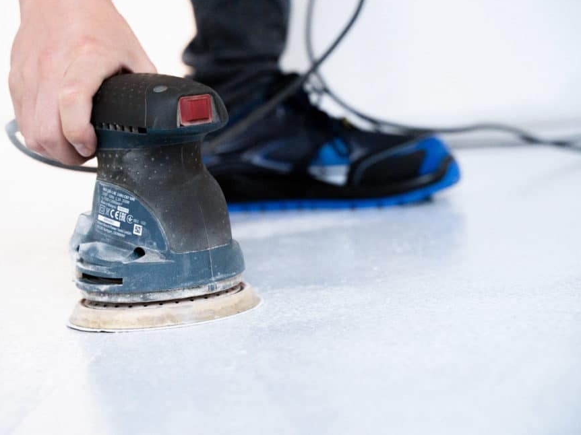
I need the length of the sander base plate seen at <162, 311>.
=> Around 11.9 cm
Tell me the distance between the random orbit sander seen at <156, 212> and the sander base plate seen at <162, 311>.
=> Around 6.1 cm
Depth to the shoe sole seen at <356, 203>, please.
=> Around 105.9 cm
